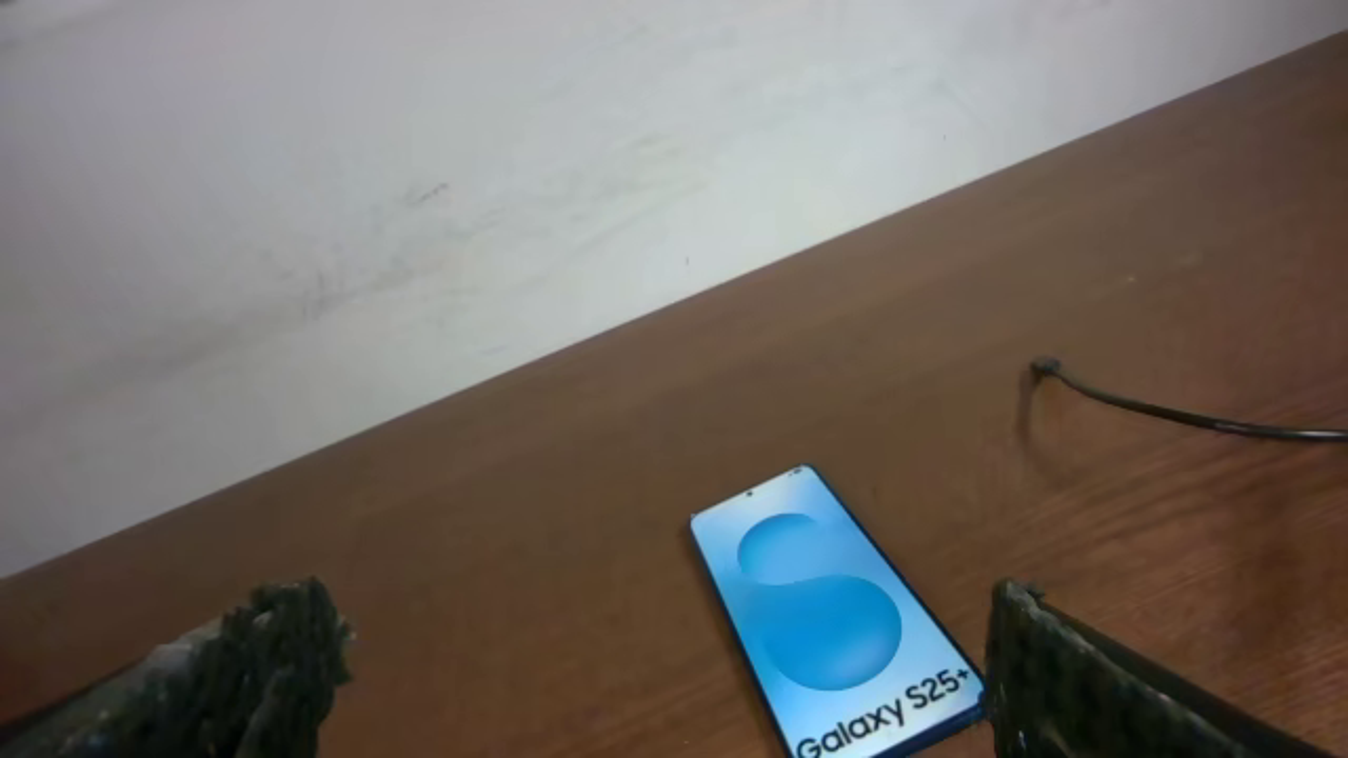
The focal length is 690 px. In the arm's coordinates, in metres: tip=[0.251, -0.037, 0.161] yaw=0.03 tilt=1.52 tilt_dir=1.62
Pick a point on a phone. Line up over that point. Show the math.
Phone: at (868, 676)
Going straight down, the gripper lands: below the image
Gap right in the image ≈ 0.020 m
Gap up in the image ≈ 0.103 m
Image right, in the arm's axes = (cos(yaw), sin(yaw)) = (cos(0.03), sin(0.03)) = (1.000, 0.030)
Image up, in the arm's axes = (-sin(yaw), cos(yaw)) = (-0.030, 1.000)
Move = gap right × image right + gap up × image up = 0.020 × (1.000, 0.030) + 0.103 × (-0.030, 1.000) = (0.017, 0.104) m
New position = tip + move = (0.251, -0.037) + (0.017, 0.104) = (0.268, 0.067) m
Distance to move = √(0.017² + 0.104²) = 0.105 m
Lined up already (within 0.02 m)? 0.105 ≥ 0.02, so no
